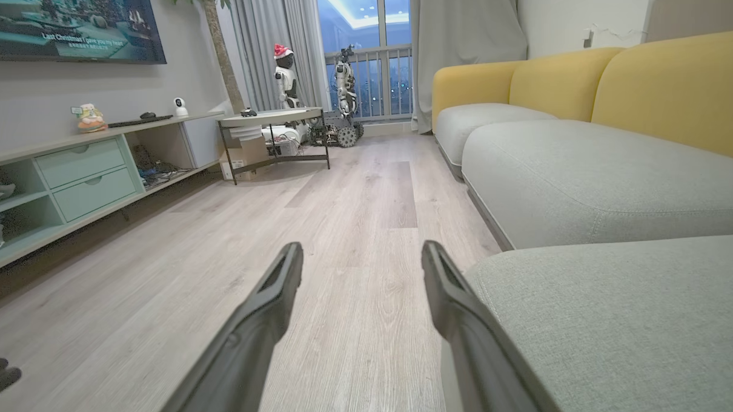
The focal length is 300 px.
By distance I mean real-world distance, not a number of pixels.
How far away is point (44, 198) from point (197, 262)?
71.6 centimetres

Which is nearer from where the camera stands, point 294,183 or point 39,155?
point 39,155

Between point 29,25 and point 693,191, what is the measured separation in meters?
2.42

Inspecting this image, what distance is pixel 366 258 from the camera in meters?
1.10

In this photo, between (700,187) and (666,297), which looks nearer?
(666,297)

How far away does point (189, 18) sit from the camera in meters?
2.40

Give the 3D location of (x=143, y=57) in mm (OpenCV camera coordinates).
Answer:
(-1452, -973, 1883)

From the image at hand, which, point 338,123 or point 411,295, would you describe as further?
point 338,123

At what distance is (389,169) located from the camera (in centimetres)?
218.3

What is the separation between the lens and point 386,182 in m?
1.89

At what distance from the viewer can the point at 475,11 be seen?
9.568 feet

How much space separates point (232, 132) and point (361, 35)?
2201mm

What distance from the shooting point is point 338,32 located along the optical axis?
3.47 meters

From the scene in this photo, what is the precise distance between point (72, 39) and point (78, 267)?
46.49 inches

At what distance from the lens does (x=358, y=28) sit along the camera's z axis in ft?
11.35

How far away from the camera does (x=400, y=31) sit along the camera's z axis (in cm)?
343.6

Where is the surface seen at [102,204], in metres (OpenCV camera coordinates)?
(-1.267, -0.005, 1.388)

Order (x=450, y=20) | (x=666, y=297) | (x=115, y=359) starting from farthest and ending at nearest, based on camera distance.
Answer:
(x=450, y=20) > (x=115, y=359) > (x=666, y=297)

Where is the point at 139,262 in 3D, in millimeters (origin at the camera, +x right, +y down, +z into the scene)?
(-967, 241, 1245)

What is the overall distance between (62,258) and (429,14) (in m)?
3.46

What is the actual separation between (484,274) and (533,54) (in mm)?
2984

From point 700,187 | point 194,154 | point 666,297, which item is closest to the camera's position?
point 666,297

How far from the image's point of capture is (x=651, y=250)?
392 millimetres
